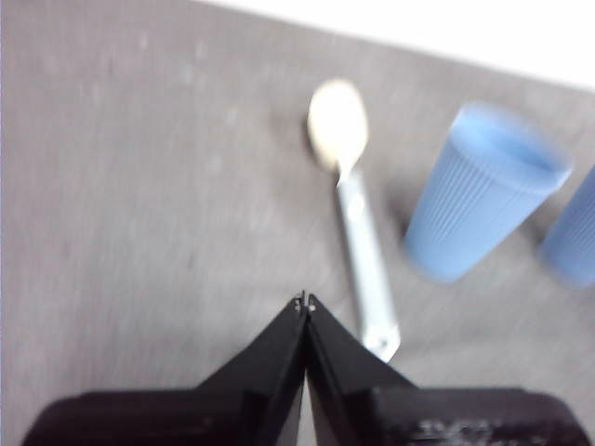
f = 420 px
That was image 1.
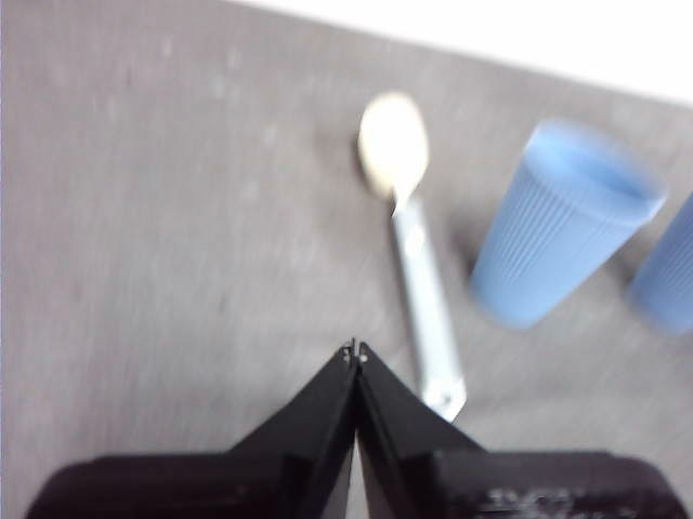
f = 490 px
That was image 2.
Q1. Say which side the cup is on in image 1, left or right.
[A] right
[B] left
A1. A

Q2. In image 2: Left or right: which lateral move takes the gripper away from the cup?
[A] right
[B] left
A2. B

